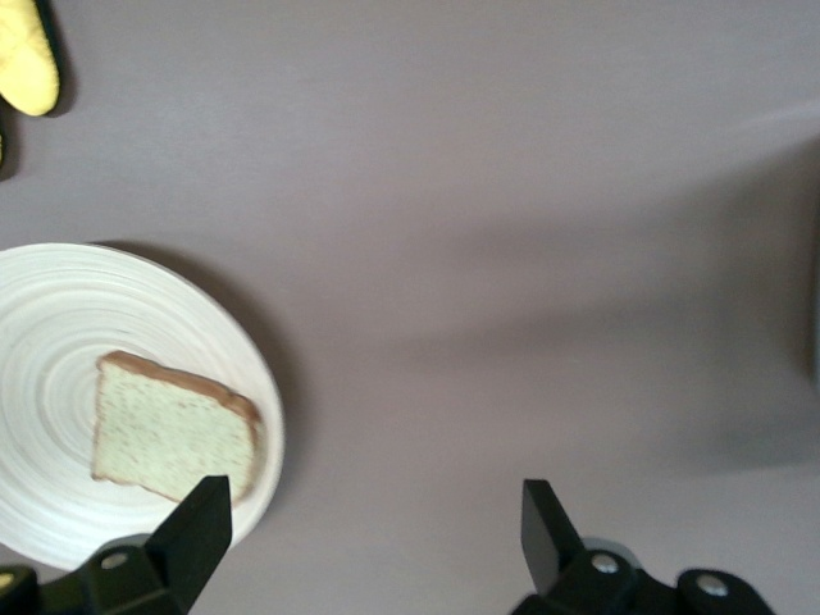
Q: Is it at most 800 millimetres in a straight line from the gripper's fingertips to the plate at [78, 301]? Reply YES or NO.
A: YES
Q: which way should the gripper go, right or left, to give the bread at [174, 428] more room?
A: right
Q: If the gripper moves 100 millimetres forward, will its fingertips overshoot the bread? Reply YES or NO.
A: NO
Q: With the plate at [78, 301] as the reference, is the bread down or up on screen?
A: down
